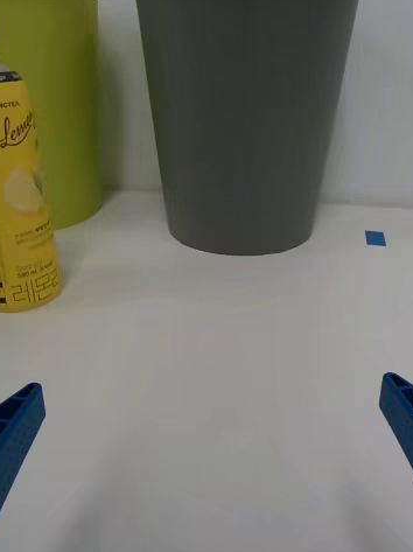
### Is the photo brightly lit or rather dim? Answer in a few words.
Fairly even, slightly dim light

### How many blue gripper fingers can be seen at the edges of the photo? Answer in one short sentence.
There are two blue gripper fingers.

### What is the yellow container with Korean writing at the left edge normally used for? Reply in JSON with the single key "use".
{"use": "holding a drink"}

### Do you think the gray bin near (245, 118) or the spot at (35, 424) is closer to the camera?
The spot at (35, 424).

